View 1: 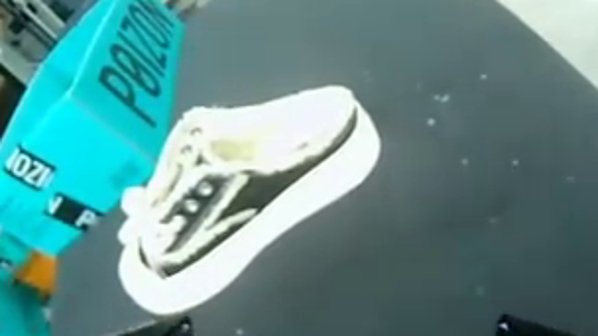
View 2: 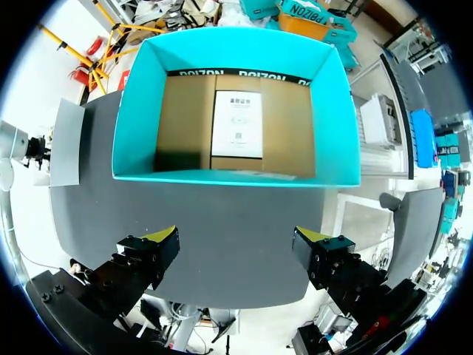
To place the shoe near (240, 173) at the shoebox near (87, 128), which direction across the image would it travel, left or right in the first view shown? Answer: left
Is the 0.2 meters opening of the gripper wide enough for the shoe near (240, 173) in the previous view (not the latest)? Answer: yes
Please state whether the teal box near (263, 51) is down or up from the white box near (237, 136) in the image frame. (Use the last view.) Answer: up
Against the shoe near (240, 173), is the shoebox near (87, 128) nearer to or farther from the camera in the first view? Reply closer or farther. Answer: farther
